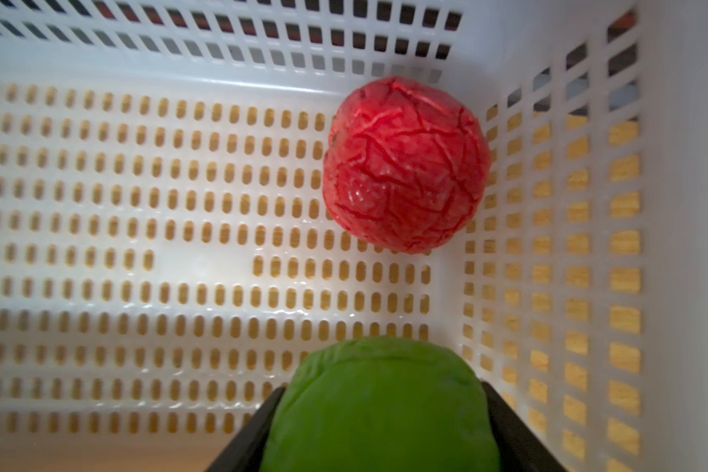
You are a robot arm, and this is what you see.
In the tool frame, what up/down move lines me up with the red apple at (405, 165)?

Up by 68 millimeters

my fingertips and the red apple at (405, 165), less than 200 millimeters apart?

Yes

